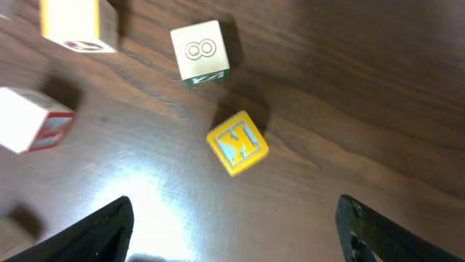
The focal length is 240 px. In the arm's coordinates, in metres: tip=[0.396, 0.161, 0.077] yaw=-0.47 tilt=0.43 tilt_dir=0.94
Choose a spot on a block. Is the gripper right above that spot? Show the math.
Block: at (235, 139)
Where the gripper would land: (222, 175)
Offset right in the picture: about 0.007 m
Offset up in the picture: about 0.028 m
Picture right, in the arm's axes = (cos(yaw), sin(yaw)) = (cos(-0.47), sin(-0.47)) = (0.892, -0.453)
Picture up, in the arm's axes = (-sin(yaw), cos(yaw)) = (0.453, 0.892)
Move = offset right * picture right + offset up * picture up = 0.007 * (0.892, -0.453) + 0.028 * (0.453, 0.892) = (0.019, 0.022) m
Target = tip + move = (0.396, 0.161) + (0.019, 0.022) = (0.415, 0.183) m
Distance to move = sqrt(0.019^2 + 0.022^2) = 0.029 m
Lined up (within 0.02 m)? 0.029 >= 0.02, so no
